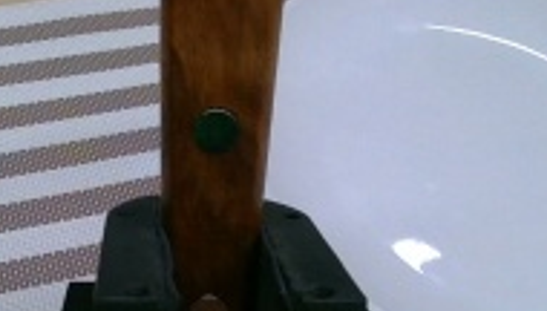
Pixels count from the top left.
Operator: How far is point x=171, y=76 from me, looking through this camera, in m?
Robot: 0.082
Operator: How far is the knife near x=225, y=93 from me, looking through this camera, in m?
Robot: 0.083
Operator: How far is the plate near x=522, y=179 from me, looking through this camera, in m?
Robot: 0.255
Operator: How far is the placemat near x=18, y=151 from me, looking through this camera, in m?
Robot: 0.219
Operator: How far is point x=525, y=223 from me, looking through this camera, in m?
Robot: 0.243
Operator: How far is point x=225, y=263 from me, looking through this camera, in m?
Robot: 0.090
